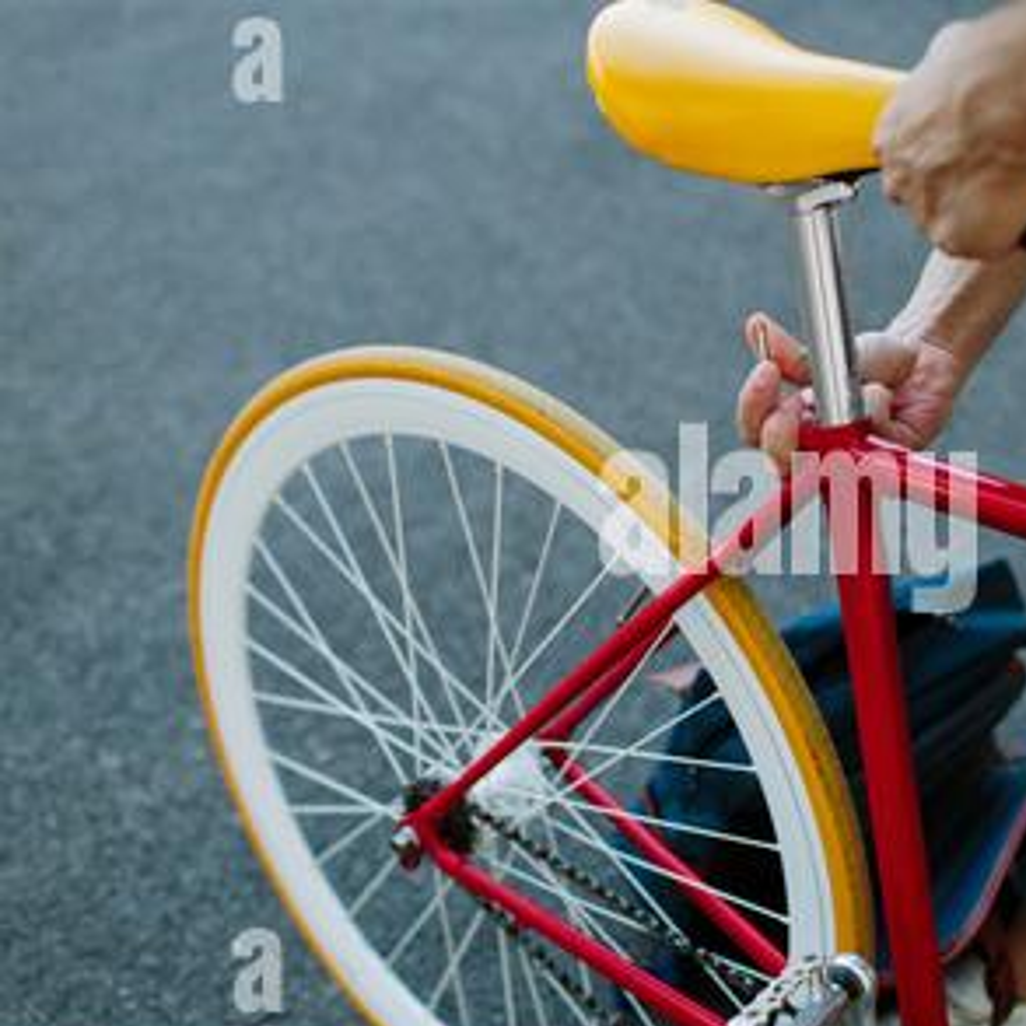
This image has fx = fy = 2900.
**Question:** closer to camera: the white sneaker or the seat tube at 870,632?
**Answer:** the seat tube

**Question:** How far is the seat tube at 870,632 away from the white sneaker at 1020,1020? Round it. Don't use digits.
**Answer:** sixty-six centimetres

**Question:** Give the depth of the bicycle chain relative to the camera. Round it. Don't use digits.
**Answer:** two hundred thirty-two centimetres

